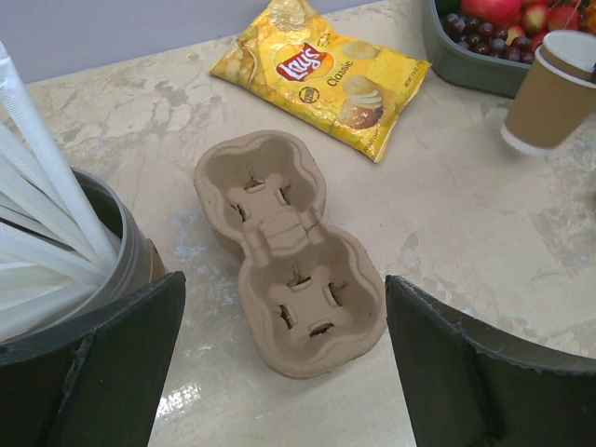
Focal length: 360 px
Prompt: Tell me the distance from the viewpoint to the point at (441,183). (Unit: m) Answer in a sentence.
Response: Along the camera's viewing axis, the point at (441,183) is 0.431 m out.

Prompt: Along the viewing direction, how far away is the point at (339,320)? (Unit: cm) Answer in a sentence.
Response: The point at (339,320) lies at roughly 30.4 cm from the camera.

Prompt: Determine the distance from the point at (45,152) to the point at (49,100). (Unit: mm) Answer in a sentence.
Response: The vector from the point at (45,152) to the point at (49,100) has a length of 299 mm.

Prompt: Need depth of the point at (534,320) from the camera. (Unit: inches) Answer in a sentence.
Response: The point at (534,320) sits 14.5 in from the camera.

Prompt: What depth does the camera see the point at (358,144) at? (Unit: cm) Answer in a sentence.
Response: The point at (358,144) has a depth from the camera of 42.5 cm.

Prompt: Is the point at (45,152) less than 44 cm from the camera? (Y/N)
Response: Y

